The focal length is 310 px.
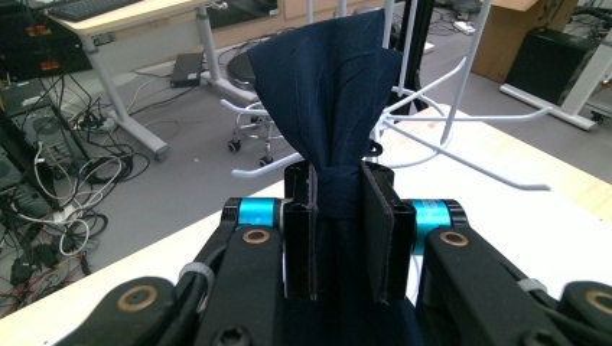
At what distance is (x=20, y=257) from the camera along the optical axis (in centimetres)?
108.0

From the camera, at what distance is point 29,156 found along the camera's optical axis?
1.198 m

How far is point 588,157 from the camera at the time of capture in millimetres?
1456

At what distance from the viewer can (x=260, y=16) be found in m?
2.527

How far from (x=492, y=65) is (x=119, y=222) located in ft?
7.374

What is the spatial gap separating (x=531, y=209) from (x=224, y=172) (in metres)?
1.218

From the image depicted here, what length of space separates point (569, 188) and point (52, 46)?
8.859ft

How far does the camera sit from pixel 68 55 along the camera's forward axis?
82.22 inches

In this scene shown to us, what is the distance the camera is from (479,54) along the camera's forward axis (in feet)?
6.629

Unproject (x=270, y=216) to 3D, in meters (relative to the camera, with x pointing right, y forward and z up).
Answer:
(-0.010, 0.087, -0.012)

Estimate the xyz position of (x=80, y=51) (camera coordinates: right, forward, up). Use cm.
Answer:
(-153.0, 210.1, 82.3)

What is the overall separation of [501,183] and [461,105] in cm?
158.6

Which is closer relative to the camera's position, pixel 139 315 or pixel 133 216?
pixel 139 315

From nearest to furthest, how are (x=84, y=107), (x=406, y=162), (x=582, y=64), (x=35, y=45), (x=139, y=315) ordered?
1. (x=139, y=315)
2. (x=406, y=162)
3. (x=582, y=64)
4. (x=84, y=107)
5. (x=35, y=45)

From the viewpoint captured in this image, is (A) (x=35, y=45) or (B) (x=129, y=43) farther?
(A) (x=35, y=45)

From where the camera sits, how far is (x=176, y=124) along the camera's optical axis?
1700mm

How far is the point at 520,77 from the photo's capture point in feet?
6.023
